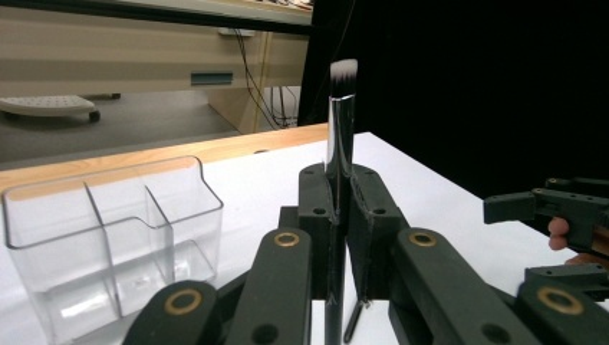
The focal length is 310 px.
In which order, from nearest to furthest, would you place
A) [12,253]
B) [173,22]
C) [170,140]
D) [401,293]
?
[401,293], [12,253], [173,22], [170,140]

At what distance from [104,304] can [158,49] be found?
4.358 feet

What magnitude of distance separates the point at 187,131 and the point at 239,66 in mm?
503

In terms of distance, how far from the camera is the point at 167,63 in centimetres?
136.1

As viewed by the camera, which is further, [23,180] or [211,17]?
[211,17]

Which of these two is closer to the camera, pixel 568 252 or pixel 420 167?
pixel 568 252

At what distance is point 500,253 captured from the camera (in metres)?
0.41

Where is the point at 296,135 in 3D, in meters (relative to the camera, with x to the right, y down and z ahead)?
(-0.018, -0.075, 0.642)

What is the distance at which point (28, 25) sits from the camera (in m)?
1.02

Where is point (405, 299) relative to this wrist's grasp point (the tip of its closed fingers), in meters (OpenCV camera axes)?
(0.014, 0.022, -0.042)

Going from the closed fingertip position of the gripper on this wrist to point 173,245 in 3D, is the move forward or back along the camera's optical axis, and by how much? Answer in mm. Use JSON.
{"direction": "forward", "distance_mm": 122}

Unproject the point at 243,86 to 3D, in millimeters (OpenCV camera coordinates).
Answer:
(-332, -458, 1675)

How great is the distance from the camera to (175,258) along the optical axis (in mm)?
245

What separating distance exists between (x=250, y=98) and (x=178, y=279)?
1.61m

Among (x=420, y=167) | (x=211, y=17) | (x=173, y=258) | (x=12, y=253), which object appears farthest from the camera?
(x=211, y=17)

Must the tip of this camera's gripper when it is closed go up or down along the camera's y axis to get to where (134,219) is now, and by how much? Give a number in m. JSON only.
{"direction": "down", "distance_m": 0.023}

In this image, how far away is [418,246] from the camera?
2.69 inches

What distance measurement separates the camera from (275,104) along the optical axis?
2.00 m

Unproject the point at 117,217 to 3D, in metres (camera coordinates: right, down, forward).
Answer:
(-0.152, 0.037, 0.250)

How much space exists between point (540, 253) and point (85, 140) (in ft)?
5.90

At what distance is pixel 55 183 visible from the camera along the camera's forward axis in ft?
0.70

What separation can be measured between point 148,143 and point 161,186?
1517mm

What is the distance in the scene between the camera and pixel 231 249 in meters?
0.33

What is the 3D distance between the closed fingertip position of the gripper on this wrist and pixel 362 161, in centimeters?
45.4

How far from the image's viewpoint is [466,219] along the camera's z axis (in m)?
0.46

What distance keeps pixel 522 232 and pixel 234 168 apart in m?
0.44

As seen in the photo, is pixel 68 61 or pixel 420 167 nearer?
pixel 420 167
